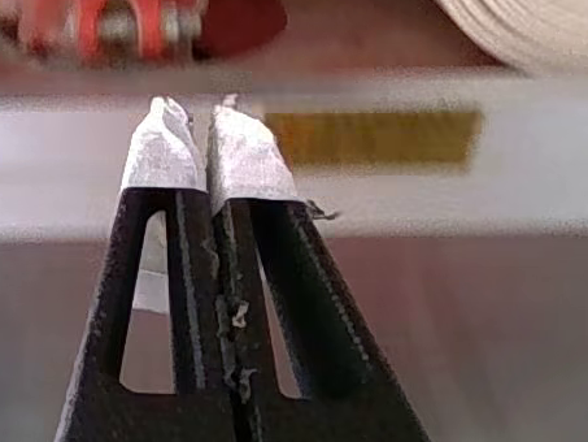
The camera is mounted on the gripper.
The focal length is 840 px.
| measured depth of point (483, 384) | 0.504 m |
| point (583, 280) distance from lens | 0.447 m |
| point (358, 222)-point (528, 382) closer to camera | Point (358, 222) |
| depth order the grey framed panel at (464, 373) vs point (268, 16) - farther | The grey framed panel at (464, 373) |
